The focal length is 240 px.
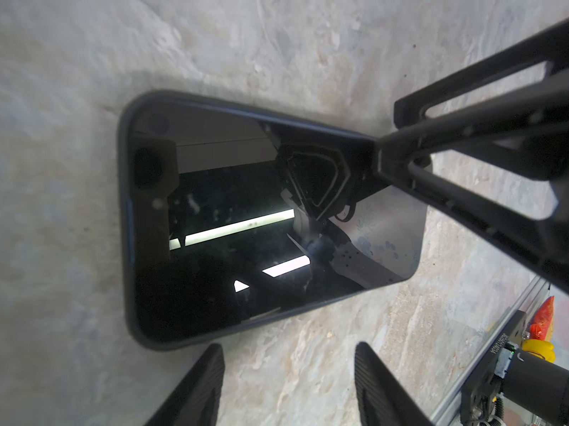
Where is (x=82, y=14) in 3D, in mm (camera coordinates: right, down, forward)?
(-53, -49, 65)

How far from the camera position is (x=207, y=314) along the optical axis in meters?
0.09

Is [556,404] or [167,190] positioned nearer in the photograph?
[167,190]

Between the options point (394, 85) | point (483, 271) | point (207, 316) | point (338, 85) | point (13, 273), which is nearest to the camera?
point (13, 273)

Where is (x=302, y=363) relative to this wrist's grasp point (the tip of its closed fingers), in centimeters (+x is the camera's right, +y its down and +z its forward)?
(0.9, 2.1, 3.0)

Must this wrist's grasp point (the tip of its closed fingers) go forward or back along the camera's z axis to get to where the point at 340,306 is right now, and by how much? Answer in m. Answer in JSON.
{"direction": "forward", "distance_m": 0.042}

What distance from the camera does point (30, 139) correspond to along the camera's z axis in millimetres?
62

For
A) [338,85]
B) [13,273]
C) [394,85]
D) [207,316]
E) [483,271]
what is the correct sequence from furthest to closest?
1. [483,271]
2. [394,85]
3. [338,85]
4. [207,316]
5. [13,273]

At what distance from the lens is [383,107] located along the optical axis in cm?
13.4

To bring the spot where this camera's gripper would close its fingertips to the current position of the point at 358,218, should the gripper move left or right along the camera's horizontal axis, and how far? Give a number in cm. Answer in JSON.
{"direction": "right", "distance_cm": 3.7}

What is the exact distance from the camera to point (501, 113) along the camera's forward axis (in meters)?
0.07

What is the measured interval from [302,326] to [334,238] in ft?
0.15

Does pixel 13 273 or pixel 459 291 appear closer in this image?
pixel 13 273

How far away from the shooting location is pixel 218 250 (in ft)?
0.28

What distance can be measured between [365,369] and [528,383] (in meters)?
0.37

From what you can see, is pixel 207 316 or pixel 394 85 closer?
pixel 207 316

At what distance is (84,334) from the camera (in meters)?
0.07

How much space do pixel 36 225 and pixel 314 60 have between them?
0.362ft

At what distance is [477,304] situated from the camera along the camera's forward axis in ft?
0.85

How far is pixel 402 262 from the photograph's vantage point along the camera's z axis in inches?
5.80

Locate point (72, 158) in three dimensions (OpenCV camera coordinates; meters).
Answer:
(-0.058, -0.014, 0.067)

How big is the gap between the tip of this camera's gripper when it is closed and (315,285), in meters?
0.03

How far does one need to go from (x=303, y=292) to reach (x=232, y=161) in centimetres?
6.2

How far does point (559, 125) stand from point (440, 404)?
11.29 inches

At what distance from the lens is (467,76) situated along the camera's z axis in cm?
11.1

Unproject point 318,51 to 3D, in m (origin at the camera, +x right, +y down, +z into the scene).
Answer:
(0.015, -0.066, 0.106)

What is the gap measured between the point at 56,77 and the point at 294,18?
83 mm
